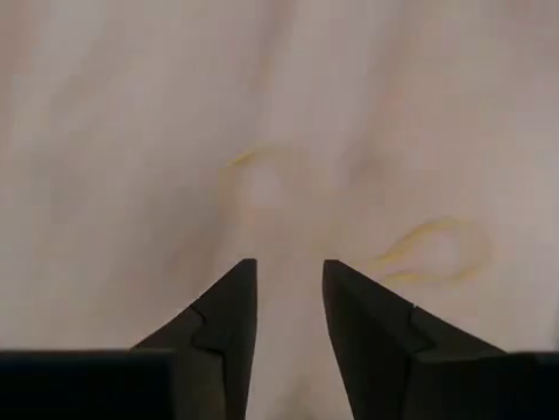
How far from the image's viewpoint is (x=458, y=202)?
0.19 metres

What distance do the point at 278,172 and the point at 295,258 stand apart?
0.128 ft

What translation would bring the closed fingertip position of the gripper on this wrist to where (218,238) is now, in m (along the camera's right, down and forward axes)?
(-0.030, -0.008, 0.050)

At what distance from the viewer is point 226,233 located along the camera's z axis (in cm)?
16.1

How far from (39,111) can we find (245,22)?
0.305 feet

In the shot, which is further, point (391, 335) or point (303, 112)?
point (303, 112)

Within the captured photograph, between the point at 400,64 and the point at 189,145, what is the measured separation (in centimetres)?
10.9

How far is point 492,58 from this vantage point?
200 mm

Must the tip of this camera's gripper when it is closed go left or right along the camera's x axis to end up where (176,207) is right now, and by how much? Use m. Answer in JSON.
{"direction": "left", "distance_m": 0.047}

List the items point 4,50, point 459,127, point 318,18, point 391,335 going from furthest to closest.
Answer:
point 459,127 > point 318,18 > point 4,50 > point 391,335

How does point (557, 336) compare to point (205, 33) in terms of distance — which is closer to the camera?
point (205, 33)

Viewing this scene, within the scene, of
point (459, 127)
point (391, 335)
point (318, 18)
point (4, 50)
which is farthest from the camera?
point (459, 127)

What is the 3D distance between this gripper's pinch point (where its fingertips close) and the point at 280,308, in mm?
62

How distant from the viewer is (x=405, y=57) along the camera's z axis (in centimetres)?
18.6

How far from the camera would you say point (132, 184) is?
0.15 metres

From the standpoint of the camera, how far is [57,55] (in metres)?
0.14

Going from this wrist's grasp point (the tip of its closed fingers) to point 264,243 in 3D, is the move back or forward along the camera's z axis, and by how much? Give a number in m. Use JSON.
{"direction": "forward", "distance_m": 0.056}

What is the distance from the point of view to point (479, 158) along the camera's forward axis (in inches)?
7.76

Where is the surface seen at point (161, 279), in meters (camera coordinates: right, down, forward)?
(-0.049, 0.029, 0.153)

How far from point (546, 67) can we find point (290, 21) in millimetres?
144

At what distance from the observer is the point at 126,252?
0.15 meters

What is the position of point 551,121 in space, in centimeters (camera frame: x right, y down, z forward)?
(14.6, -4.7, 21.1)

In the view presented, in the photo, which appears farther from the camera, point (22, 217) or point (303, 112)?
point (303, 112)

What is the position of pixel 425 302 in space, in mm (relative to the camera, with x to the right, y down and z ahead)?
(71, 45, 187)

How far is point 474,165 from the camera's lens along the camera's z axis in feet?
0.65

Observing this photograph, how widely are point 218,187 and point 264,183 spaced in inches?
0.81

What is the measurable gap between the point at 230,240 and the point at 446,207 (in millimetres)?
109
